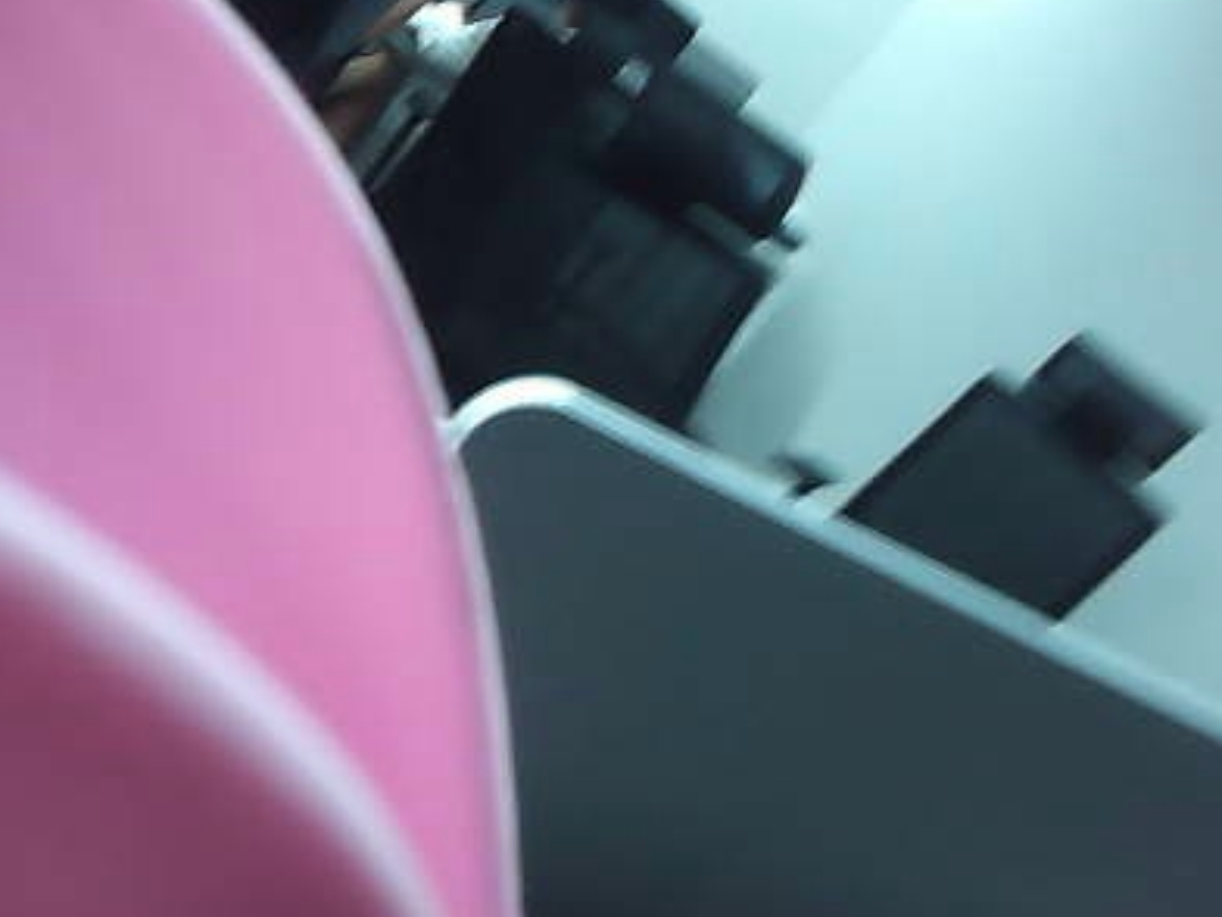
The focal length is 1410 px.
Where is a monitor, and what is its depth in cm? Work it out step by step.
Location: (983, 494)
Edge pixels: (914, 441), (1093, 586)
Size in the image = sqrt((1093 - 914)^2 + (586 - 441)^2) = 230 px
Actual size ≈ 42.5 cm
Depth = focal length * actual size / size in the image = 1410 * 42.5 / 230 = 260.5 cm
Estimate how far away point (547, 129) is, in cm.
215.6
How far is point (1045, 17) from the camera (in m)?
3.908
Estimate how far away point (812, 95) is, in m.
4.580
